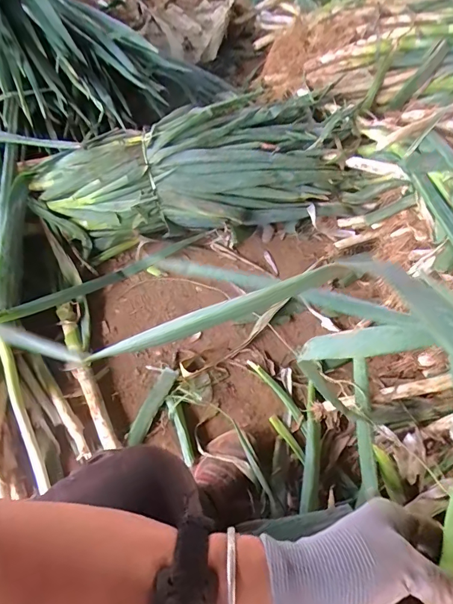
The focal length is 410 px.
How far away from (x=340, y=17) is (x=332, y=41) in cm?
6.8

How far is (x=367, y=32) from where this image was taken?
1.14 metres

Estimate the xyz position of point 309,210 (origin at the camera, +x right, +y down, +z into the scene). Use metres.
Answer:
(0.195, -0.214, 0.963)

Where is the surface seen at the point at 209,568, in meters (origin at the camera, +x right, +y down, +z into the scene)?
(-0.011, 0.163, 0.251)

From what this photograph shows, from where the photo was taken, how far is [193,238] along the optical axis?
0.98 m

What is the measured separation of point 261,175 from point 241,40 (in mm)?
879

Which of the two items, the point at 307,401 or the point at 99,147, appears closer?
the point at 307,401

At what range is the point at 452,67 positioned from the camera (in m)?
1.09

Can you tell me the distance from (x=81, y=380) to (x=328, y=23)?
1.16m

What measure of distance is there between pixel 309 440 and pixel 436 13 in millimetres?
1179

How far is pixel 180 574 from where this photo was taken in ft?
0.80

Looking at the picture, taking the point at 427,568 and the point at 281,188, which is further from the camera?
the point at 281,188

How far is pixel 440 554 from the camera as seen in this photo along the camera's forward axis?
0.29 metres

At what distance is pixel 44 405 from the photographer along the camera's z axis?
718 millimetres

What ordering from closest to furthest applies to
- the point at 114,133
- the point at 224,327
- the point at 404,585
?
1. the point at 404,585
2. the point at 224,327
3. the point at 114,133

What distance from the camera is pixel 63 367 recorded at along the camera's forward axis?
2.511ft

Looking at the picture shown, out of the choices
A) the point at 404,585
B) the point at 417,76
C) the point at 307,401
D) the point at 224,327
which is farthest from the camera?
the point at 417,76

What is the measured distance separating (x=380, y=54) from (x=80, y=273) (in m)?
1.00

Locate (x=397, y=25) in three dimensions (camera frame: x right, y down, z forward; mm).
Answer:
(467, -756, 1121)

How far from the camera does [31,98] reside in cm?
96.5

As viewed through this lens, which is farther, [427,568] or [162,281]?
[162,281]

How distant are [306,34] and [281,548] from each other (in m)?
1.39

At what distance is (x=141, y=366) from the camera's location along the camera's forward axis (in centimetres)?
80.4
